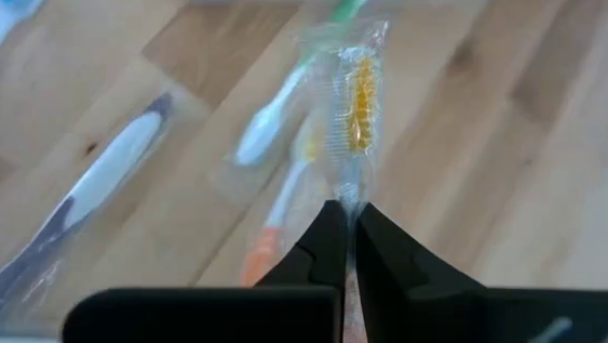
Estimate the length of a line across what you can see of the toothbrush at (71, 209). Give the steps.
Actual size ~ 1.3 cm
Endpoints: (61, 200), (84, 220)
Apparent size = sqrt((84 - 61)**2 + (220 - 200)**2) = 30 px
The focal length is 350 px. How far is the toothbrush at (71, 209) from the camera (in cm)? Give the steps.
Distance = focal length * actual size / apparent size = 350 * 1.3 / 30 = 15.2 cm
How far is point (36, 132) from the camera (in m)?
0.157
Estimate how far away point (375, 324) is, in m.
0.076
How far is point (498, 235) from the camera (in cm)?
20.3
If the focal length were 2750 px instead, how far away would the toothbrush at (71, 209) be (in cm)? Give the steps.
Distance = focal length * actual size / apparent size = 2750 * 1.3 / 30 = 119.2 cm
